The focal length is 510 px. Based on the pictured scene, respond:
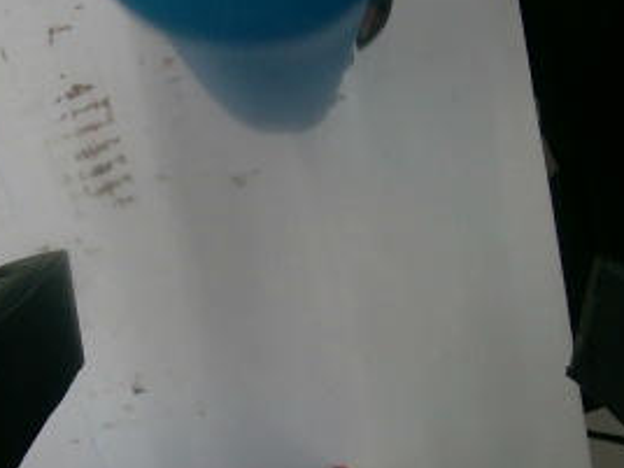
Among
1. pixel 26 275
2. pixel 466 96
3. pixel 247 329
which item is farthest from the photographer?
pixel 247 329

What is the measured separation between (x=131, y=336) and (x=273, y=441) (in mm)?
109

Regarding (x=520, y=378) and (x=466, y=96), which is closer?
(x=466, y=96)

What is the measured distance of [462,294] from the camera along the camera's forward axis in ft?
0.962

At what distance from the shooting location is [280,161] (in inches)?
11.15

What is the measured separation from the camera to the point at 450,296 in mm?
293

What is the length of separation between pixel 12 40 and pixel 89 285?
145mm

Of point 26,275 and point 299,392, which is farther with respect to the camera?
point 299,392

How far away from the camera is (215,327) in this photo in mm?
298

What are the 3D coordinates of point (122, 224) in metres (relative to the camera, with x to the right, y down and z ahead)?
(-0.111, -0.005, 0.289)

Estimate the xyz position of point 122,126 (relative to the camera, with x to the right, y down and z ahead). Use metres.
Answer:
(-0.108, -0.061, 0.281)

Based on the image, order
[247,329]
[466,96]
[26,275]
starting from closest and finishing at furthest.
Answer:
[26,275], [466,96], [247,329]

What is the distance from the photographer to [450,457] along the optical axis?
30.8cm

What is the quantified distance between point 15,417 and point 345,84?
9.51 inches

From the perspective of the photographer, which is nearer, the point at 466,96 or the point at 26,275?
the point at 26,275

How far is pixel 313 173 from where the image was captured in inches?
11.18

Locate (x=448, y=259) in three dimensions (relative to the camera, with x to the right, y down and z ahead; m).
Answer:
(0.076, 0.015, 0.290)

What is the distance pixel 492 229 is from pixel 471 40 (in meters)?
0.101

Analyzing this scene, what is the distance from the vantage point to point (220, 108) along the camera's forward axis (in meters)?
0.278

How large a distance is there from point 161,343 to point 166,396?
0.035 metres

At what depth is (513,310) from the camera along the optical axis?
29.4 cm

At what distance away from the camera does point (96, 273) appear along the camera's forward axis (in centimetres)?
29.4

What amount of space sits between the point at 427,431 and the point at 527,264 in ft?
0.378
